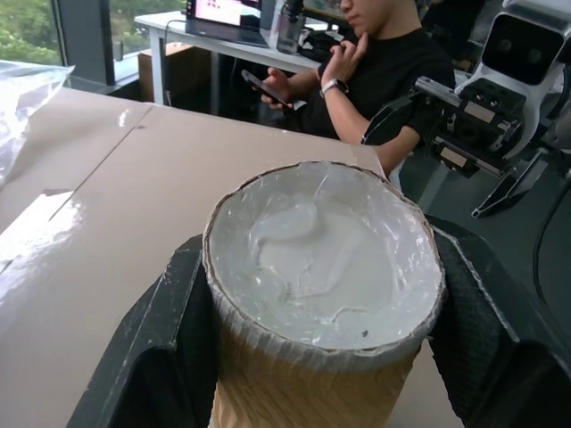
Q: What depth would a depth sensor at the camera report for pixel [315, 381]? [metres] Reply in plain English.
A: 0.064 m.
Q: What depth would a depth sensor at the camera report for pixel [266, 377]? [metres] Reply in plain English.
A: 0.067 m.
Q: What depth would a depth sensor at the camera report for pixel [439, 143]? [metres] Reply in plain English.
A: 0.259 m.
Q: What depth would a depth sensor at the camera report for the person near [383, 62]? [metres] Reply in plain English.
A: 0.896 m.
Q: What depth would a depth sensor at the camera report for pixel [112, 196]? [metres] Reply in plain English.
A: 0.389 m.
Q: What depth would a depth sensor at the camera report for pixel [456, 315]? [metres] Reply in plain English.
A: 0.069 m.
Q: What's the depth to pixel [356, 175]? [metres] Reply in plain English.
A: That's 0.090 m.
